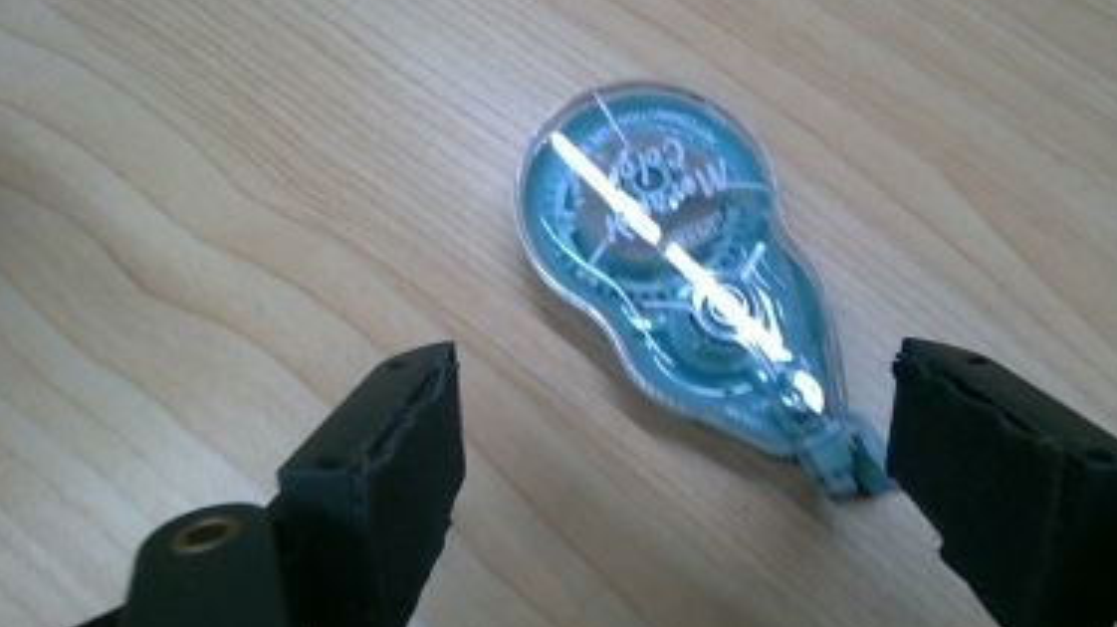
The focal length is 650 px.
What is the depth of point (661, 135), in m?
0.126
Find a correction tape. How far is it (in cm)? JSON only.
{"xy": [661, 249], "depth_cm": 12.1}
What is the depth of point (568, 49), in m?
0.151
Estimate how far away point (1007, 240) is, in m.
0.138
